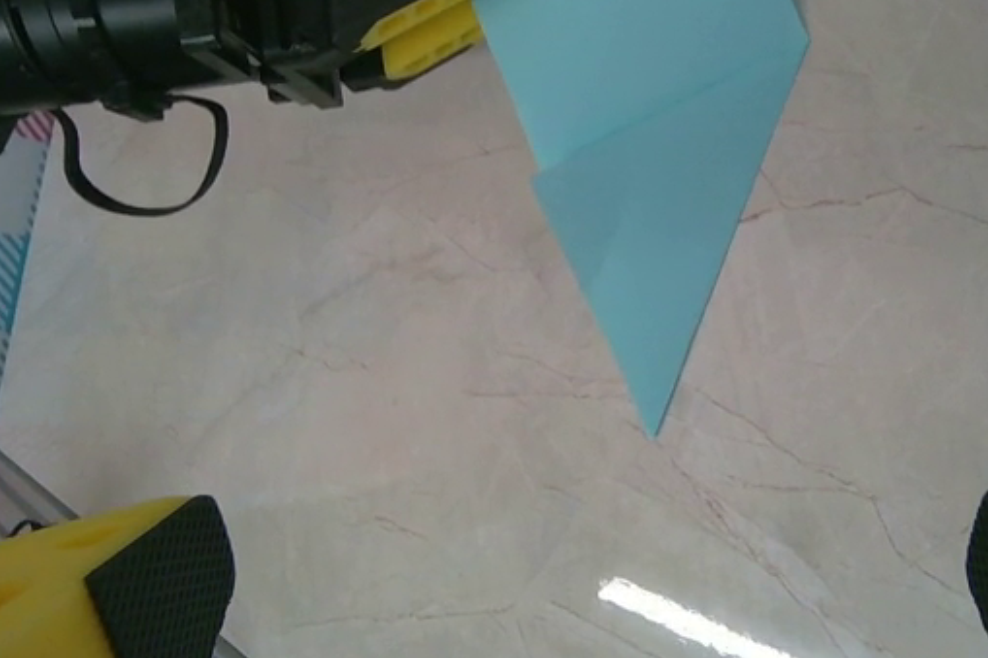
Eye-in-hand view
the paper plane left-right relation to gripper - Right.
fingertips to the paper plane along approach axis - 18.4 cm.
